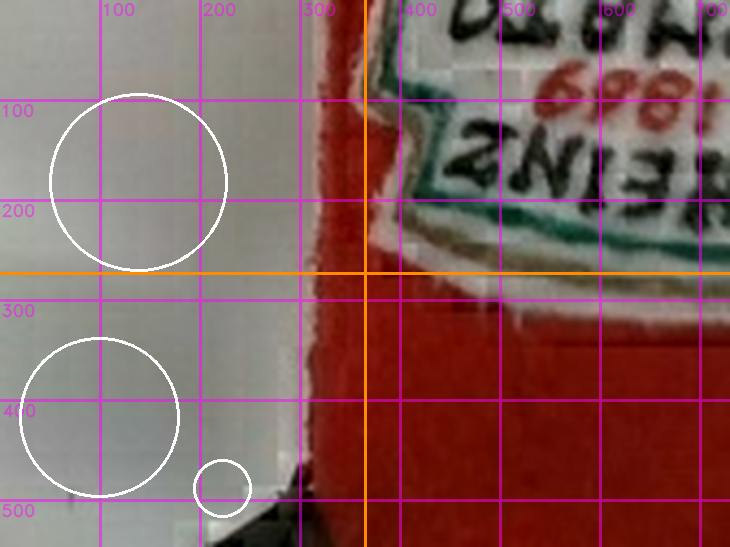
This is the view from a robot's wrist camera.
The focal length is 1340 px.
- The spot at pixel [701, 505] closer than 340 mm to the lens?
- yes
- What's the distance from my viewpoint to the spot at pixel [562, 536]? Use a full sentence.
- From where the picture was taken, the spot at pixel [562, 536] is about 140 mm away.
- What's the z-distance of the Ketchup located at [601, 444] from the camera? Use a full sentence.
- The z-distance from the camera to the Ketchup located at [601, 444] is 140 mm.
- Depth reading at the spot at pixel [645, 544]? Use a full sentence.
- In camera coordinates, the spot at pixel [645, 544] has a depth of 141 mm.
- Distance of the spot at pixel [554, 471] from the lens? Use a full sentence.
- The camera is separated from the spot at pixel [554, 471] by 140 mm.
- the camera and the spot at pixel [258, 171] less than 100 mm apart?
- no
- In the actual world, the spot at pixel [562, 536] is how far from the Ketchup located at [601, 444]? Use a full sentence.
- Going straight from the spot at pixel [562, 536] to the Ketchup located at [601, 444] covers 10 mm.
